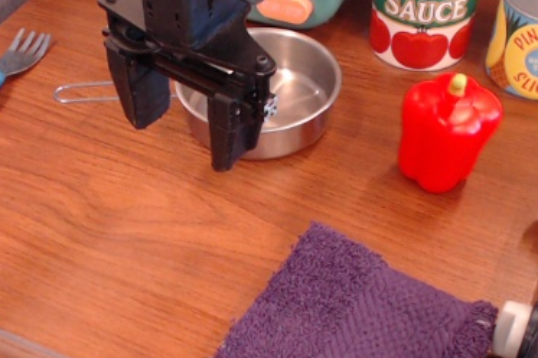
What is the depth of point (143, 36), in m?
0.42
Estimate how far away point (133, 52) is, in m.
0.42
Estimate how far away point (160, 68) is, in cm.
41.9
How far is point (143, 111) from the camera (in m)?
0.45
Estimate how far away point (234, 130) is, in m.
0.40
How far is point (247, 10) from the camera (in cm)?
40.4
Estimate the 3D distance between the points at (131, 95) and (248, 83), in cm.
7.3
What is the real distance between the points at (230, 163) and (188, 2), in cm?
8.4
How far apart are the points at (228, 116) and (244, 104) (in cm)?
0.9
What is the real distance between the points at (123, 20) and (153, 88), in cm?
3.9
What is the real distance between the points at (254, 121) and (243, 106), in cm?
3.0
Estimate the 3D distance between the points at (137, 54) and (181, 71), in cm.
2.6
